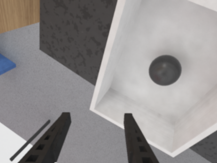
From the tips of the fingers, how far forward along the approach axis is the ball?
[A] 31 centimetres
[B] 8 centimetres
[C] 16 centimetres
[D] 63 centimetres
[B]
Is the ball positioned to the left or right of the gripper in this frame?
[A] right
[B] left
[A]
